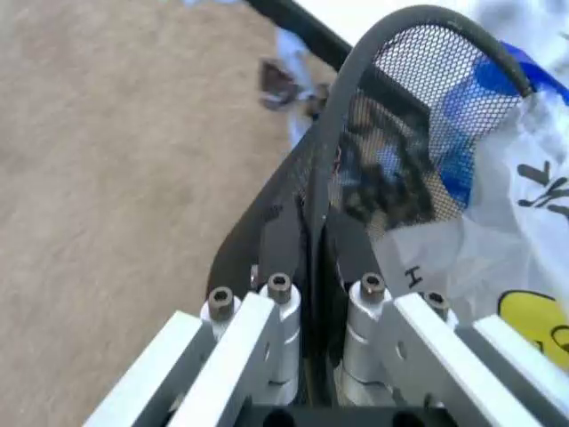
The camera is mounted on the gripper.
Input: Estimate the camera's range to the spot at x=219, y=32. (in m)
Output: 0.441 metres
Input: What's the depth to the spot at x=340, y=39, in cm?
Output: 45.3 centimetres
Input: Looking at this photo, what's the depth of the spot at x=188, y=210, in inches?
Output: 15.9 inches
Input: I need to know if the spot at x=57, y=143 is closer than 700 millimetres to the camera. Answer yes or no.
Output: yes
